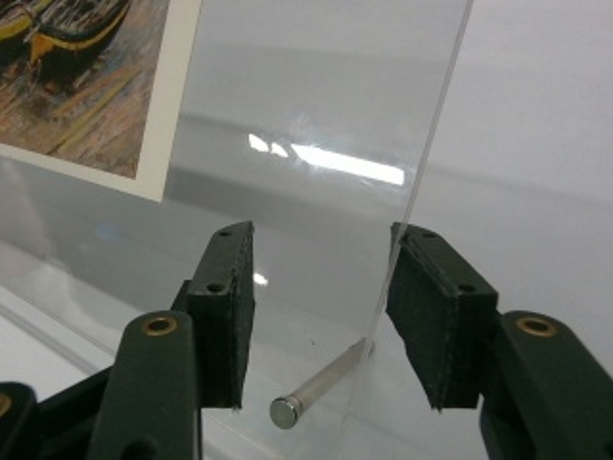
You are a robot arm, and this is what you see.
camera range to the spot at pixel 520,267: 0.179 m
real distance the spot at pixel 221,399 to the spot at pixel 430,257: 0.050 m
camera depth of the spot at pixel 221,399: 0.077 m
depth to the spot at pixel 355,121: 0.259 m
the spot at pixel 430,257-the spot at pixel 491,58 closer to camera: The spot at pixel 430,257
